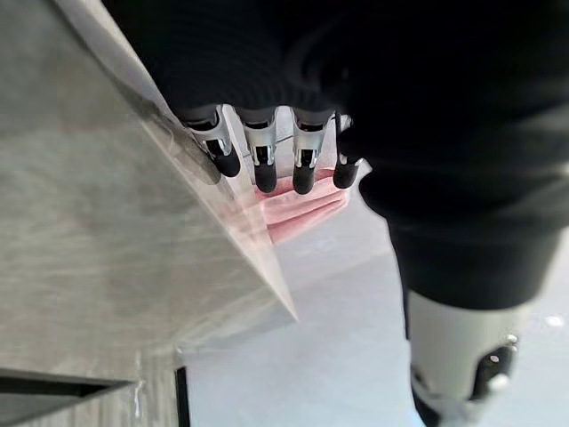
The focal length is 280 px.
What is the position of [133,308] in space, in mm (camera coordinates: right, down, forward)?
(-83, 42, 149)

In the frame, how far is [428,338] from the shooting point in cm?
8.7

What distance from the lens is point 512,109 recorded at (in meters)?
0.048

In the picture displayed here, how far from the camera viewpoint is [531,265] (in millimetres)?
61

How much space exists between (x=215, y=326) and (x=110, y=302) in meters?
0.085

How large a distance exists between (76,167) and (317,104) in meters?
0.072

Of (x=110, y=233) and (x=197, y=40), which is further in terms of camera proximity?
(x=110, y=233)

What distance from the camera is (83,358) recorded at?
0.187m

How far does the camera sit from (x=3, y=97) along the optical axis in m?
0.061

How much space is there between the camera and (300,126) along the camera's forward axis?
0.128 meters

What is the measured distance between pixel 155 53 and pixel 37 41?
0.92 inches

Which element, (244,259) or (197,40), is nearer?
(197,40)

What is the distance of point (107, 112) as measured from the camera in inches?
2.84

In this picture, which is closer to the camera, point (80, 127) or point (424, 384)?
point (80, 127)

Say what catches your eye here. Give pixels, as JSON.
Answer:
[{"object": "pink towel", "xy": [297, 208]}]

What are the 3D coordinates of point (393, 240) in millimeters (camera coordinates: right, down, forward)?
(28, 3, 76)

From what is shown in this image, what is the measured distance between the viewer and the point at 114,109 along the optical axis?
0.072 metres

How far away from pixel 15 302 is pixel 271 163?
0.428 feet
